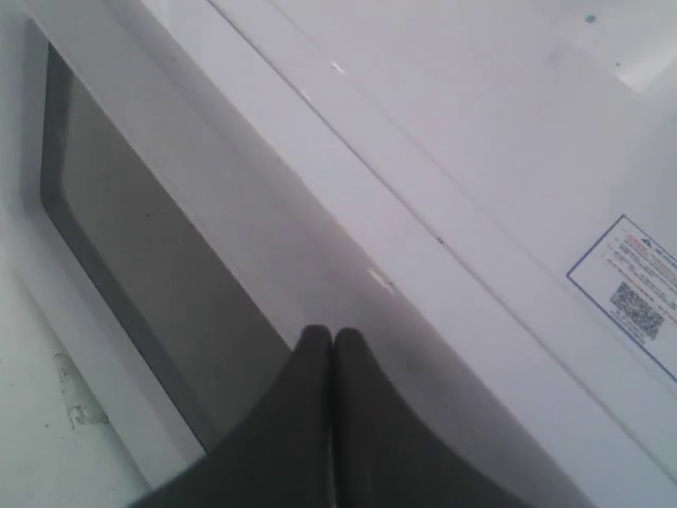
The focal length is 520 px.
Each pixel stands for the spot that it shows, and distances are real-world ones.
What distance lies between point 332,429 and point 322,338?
18 millimetres

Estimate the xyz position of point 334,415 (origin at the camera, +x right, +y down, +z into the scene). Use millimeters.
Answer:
(0, 35, 100)

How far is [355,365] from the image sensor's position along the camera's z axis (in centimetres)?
9.8

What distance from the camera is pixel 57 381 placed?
1.073 feet

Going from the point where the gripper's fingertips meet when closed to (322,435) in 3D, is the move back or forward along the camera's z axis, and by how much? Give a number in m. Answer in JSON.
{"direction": "back", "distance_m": 0.041}

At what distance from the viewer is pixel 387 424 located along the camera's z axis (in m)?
0.08

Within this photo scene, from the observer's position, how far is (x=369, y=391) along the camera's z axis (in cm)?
8.9

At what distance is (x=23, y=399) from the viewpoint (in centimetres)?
31.3

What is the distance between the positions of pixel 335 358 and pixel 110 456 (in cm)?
27.0

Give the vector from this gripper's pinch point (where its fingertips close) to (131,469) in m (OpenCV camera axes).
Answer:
(-0.121, 0.109, 0.191)

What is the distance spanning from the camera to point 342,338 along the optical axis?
0.365ft

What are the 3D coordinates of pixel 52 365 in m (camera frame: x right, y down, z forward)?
(-0.180, 0.085, 0.332)

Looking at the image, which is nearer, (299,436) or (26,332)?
(299,436)

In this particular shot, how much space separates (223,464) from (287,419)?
0.047ft

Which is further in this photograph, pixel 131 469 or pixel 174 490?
pixel 131 469

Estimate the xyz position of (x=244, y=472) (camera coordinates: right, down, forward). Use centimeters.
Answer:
(-1.1, 3.0, 6.4)

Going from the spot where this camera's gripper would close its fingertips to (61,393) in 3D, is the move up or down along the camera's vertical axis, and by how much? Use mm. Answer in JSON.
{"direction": "down", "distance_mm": 67}

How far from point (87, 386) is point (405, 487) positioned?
323 mm

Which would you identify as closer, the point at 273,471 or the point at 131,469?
the point at 273,471

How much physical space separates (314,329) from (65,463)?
0.857ft

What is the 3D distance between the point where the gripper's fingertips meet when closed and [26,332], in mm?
298

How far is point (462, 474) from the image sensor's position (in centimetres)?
6.6

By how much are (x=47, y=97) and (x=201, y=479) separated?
0.890 feet

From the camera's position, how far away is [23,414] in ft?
1.01

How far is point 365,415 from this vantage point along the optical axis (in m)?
0.08
